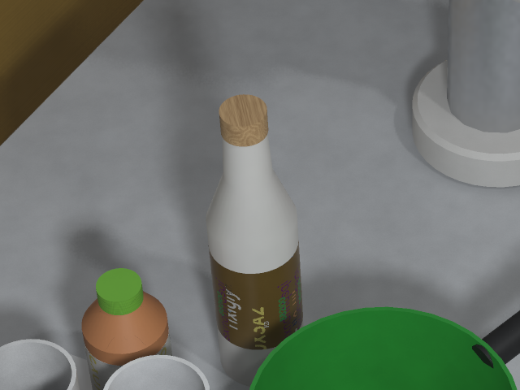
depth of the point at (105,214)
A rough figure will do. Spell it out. One hundred forty-four centimetres
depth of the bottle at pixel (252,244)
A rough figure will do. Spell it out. One hundred twenty-one centimetres
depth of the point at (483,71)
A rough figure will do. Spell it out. One hundred forty centimetres
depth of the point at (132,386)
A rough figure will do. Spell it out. One hundred twenty-three centimetres
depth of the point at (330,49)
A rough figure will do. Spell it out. One hundred fifty-seven centimetres
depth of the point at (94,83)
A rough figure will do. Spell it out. One hundred fifty-six centimetres
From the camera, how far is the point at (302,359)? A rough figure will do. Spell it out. One hundred twenty-three centimetres
